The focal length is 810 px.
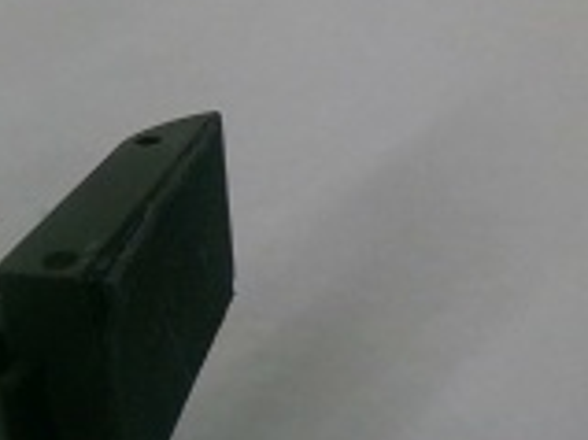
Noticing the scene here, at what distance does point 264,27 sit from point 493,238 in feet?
0.224

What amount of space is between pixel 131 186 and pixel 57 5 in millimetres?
106

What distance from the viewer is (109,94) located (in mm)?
168

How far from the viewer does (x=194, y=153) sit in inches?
3.55

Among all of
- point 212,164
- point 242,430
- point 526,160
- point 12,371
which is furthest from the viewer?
point 526,160

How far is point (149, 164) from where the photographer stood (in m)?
0.087

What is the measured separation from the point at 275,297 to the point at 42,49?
2.75 inches

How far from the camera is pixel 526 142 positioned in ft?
0.569

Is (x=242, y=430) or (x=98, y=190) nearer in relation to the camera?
(x=98, y=190)

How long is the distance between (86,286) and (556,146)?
13.1 cm

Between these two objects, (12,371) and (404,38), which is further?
(404,38)

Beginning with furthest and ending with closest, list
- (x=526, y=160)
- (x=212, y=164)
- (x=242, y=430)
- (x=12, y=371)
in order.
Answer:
(x=526, y=160) > (x=242, y=430) > (x=212, y=164) > (x=12, y=371)

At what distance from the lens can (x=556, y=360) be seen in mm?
154

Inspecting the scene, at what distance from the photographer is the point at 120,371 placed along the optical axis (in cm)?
7.2

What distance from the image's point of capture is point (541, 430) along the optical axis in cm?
14.9

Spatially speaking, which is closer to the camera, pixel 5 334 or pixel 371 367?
pixel 5 334

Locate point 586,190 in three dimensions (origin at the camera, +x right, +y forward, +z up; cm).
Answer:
(6.5, 17.0, 0.6)

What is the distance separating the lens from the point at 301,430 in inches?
5.72

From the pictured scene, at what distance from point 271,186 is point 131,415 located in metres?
0.093

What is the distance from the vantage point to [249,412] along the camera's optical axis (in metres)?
0.146

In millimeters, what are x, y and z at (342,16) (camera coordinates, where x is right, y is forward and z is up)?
(11, 182, 47)

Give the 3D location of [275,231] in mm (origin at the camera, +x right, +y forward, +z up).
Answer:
(-3, 160, -2)

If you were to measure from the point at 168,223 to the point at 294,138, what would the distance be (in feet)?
0.293
